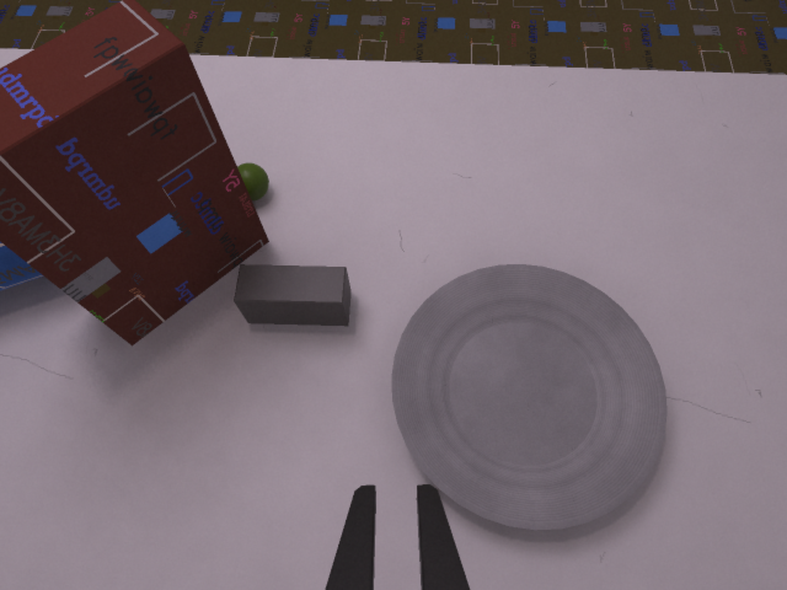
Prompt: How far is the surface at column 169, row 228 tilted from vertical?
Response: ~0°.

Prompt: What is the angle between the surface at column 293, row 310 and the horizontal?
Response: ~90°.

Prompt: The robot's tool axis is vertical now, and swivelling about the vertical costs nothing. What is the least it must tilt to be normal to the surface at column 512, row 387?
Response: ~0°.

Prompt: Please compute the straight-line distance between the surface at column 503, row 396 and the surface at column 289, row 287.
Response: ~14.0 centimetres.

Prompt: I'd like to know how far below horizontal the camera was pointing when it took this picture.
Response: ~64°.

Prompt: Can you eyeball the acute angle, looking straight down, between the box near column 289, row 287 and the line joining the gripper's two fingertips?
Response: ~3°.

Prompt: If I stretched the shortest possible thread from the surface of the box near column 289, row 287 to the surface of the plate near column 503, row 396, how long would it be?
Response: ~3.6 centimetres.

